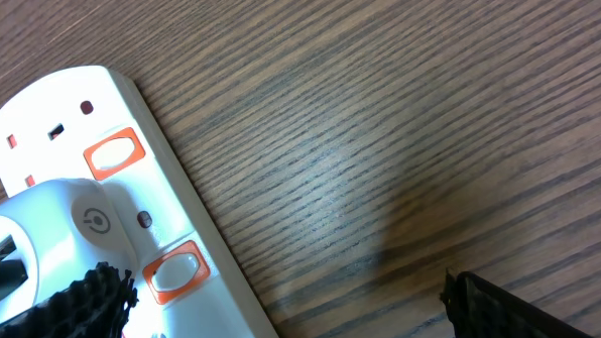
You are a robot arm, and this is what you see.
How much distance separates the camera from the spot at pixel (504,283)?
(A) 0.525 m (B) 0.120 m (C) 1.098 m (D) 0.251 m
B

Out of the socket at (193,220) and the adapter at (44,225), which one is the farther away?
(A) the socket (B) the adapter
A

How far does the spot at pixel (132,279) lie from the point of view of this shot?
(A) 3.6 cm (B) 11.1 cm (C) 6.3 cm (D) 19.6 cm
B

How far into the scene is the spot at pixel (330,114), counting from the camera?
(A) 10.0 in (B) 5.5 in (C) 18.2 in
B

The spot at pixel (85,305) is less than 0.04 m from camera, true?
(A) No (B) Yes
A

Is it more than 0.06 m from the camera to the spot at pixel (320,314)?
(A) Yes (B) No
A

